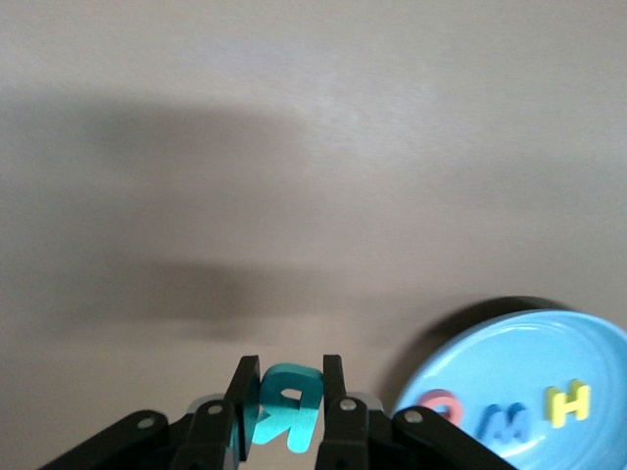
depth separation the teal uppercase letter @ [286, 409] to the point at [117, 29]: 4.2 cm
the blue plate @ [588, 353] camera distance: 27.3 cm
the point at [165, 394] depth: 24.5 cm
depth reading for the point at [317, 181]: 22.0 cm
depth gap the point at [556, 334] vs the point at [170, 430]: 15.4 cm
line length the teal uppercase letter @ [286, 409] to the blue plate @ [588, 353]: 24.7 cm
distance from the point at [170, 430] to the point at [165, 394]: 15.1 cm
